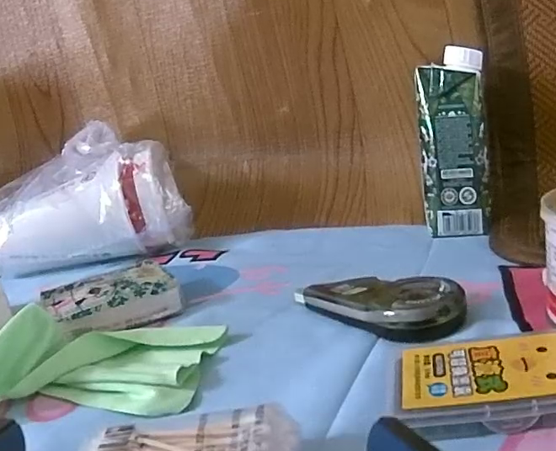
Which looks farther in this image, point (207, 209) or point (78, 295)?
point (207, 209)

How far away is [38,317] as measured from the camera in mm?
287

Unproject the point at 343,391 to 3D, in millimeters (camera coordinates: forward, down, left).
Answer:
(243, 65, -27)

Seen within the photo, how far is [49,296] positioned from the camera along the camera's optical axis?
0.347m

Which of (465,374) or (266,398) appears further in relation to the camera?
(266,398)

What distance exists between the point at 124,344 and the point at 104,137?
278mm

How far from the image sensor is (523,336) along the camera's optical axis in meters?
0.237

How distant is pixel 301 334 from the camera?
0.979ft

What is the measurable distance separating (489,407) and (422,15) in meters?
0.345

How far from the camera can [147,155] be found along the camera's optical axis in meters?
0.467

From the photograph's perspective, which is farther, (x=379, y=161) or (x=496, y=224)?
(x=379, y=161)

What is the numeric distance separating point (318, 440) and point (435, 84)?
274 millimetres

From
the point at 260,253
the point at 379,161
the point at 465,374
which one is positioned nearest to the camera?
the point at 465,374

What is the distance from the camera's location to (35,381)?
273 millimetres

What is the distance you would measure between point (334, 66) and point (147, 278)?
0.807ft

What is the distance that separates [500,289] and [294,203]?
0.249 meters

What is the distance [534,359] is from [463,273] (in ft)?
0.434

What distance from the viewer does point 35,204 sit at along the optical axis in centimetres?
46.5

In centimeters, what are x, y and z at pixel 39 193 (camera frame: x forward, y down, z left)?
(47.2, -2.8, 18.7)

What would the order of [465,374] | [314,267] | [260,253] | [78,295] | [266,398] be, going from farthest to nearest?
1. [260,253]
2. [314,267]
3. [78,295]
4. [266,398]
5. [465,374]

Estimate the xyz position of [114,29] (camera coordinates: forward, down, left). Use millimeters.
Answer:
(540, -181, 143)

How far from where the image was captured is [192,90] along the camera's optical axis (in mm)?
537

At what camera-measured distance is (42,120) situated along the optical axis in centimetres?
59.8
